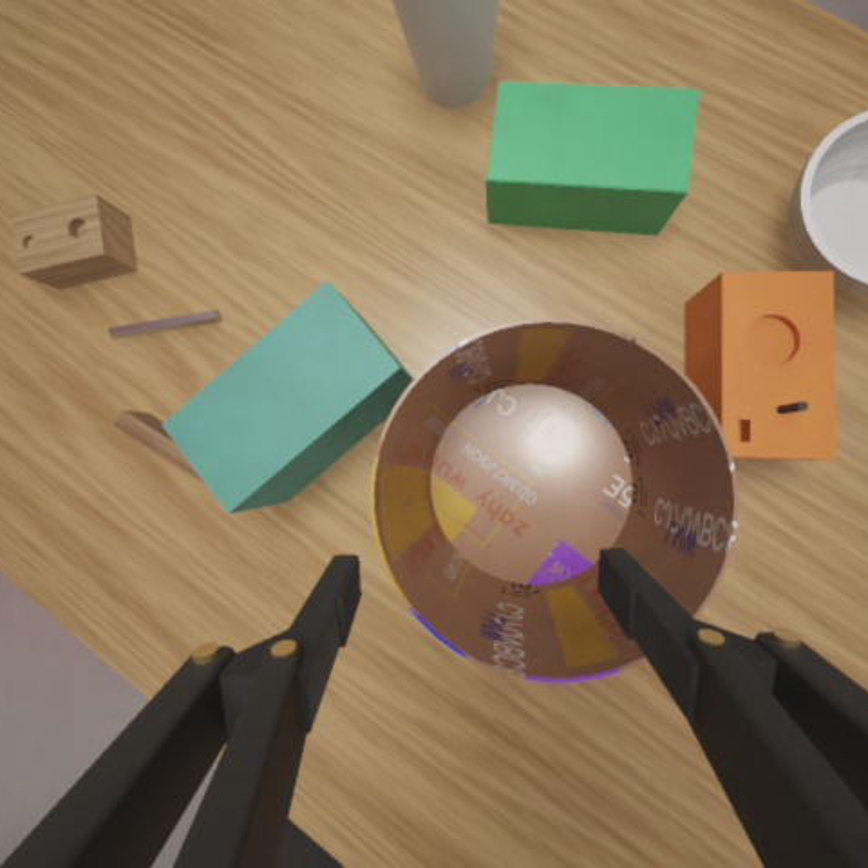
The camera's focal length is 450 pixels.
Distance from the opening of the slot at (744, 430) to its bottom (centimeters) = 1.0
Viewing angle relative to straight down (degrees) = 9
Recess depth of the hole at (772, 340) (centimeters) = 0.5
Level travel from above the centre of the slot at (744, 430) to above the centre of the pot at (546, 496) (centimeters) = 11.0
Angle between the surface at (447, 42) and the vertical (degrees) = 7
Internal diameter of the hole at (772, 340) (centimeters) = 2.7
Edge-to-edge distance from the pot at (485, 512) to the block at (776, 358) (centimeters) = 2.6
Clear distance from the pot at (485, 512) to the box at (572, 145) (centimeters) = 9.5
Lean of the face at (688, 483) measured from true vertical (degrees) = 3
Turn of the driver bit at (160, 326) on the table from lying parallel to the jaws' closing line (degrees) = 6
